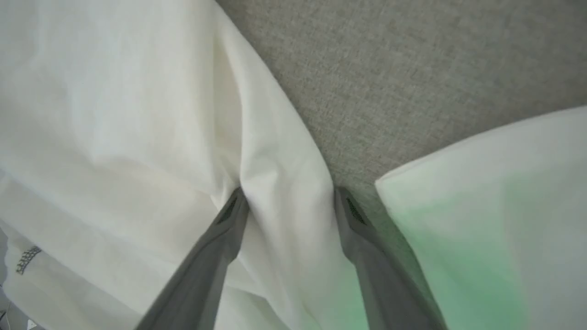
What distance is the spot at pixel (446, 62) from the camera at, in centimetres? Maybe 8.4 centimetres.
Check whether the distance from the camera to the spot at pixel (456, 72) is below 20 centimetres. yes
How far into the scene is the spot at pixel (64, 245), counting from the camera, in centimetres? Around 13.3 centimetres.
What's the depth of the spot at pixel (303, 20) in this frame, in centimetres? That's 9.2 centimetres.
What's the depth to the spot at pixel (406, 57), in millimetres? Close to 87 millimetres.
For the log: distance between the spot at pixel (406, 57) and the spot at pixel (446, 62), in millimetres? 15 millimetres
